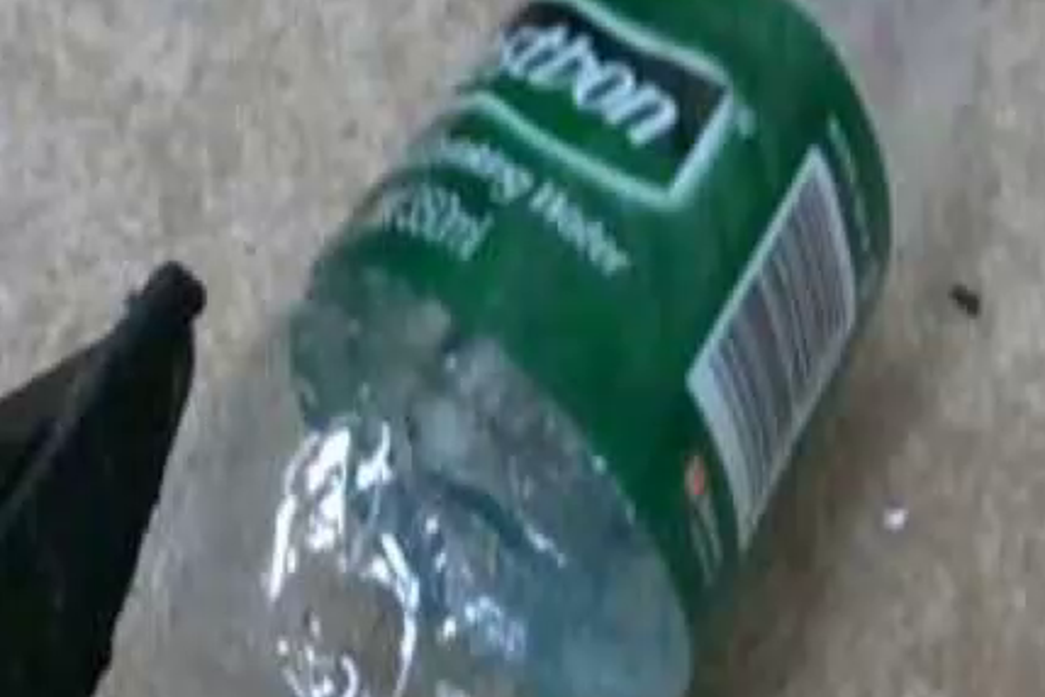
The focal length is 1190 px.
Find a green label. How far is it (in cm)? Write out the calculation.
Position in the image: (644, 203)
Edges: (544, 392), (827, 41)
Span in the image = sqrt((827 - 544)^2 + (392 - 41)^2) = 451 px
Real span ≈ 5.4 cm
Distance from the camera = focal length * real span / span in the image = 1190 * 5.4 / 451 = 14.2 cm
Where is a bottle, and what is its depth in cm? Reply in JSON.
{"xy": [466, 500], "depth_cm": 12.6}
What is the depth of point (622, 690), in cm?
13.0
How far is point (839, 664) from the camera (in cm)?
16.8
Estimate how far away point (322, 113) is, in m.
0.219
